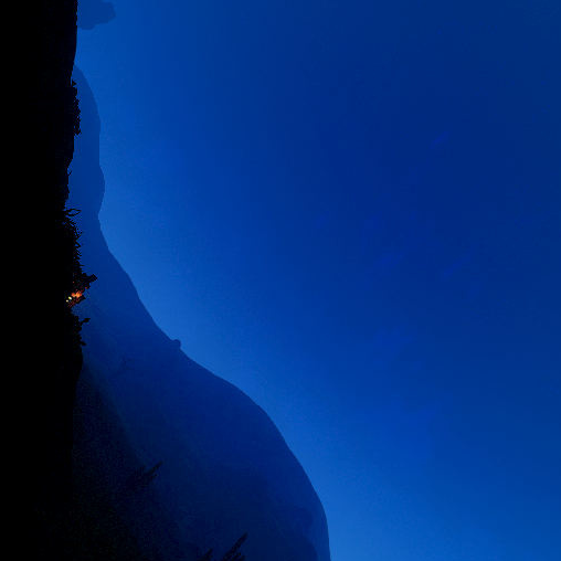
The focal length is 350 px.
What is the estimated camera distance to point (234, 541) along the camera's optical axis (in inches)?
2006

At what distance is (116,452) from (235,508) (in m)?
34.0

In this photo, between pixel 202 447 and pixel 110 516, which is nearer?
pixel 110 516

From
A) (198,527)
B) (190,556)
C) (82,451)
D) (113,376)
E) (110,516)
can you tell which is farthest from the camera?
(113,376)

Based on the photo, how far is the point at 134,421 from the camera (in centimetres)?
6023

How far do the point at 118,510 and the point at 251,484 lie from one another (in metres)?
52.9

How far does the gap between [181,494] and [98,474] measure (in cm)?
3575

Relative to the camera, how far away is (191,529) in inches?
1868

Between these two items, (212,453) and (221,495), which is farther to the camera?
(212,453)

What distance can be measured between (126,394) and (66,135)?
212ft

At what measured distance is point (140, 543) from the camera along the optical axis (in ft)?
71.9

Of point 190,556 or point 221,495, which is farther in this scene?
point 221,495

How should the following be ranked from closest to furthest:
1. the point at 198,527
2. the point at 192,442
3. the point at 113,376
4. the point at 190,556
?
the point at 190,556 < the point at 198,527 < the point at 113,376 < the point at 192,442

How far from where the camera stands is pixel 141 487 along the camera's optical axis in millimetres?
27655

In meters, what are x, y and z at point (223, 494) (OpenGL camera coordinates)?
(-10.11, -38.15, -60.30)

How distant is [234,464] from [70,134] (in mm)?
77690

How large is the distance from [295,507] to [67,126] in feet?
278

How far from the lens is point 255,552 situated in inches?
2036

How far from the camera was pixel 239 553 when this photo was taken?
23781 millimetres

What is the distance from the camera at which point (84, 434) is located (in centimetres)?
2150

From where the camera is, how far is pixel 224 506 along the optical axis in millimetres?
57144

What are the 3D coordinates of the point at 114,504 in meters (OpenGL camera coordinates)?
(-10.78, -14.56, -21.53)

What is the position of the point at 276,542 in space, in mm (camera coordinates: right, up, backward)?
(-643, -44170, -57025)
